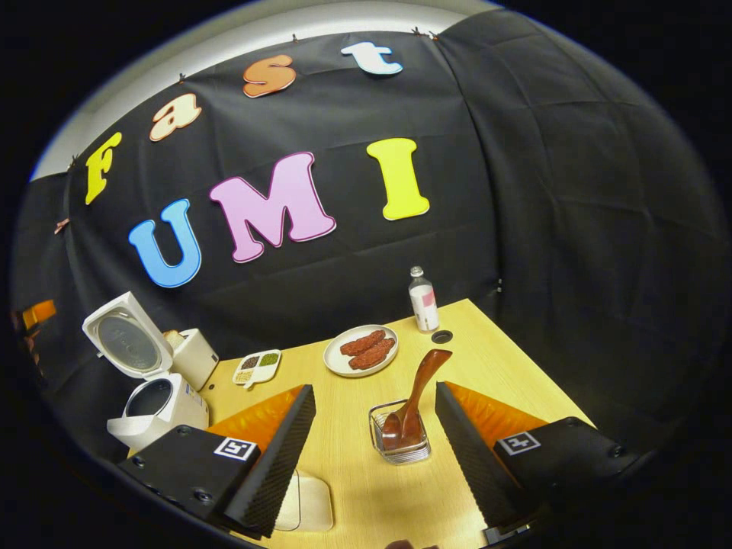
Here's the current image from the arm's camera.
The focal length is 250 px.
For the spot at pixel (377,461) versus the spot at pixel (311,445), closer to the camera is the spot at pixel (377,461).
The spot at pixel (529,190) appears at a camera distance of 0.619m.
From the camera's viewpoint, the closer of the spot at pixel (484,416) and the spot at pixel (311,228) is the spot at pixel (484,416).
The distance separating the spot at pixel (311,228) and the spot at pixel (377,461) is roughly 0.701m.
